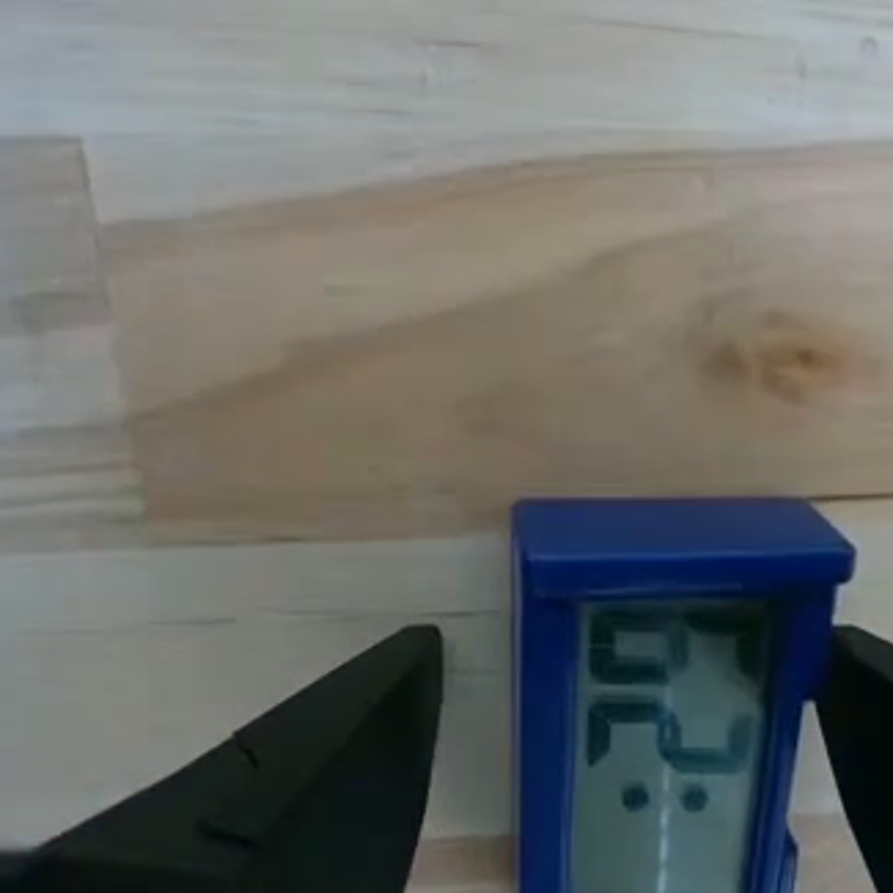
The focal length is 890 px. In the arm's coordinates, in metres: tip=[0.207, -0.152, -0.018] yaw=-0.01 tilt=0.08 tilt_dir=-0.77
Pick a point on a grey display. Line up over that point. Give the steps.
Grey display: at (677, 748)
Going straight down, the gripper lands at: (634, 658)
Gap right in the picture ≈ 0.003 m
Gap up in the picture ≈ -0.003 m
Picture right, in the arm's axes = (cos(yaw), sin(yaw)) = (cos(-0.01), sin(-0.01)) = (1.000, -0.010)
Picture up, in the arm's axes = (-sin(yaw), cos(yaw)) = (0.010, 1.000)
Move = gap right · picture right + gap up · picture up = 0.003 · (1.000, -0.010) + (-0.003) · (0.010, 1.000) = (0.003, -0.003) m
New position = tip + move = (0.207, -0.152) + (0.003, -0.003) = (0.210, -0.155) m
Distance to move = √(0.003² + (-0.003)²) = 0.004 m
Lined up already (within 0.02 m)? 0.004 < 0.02, so yes
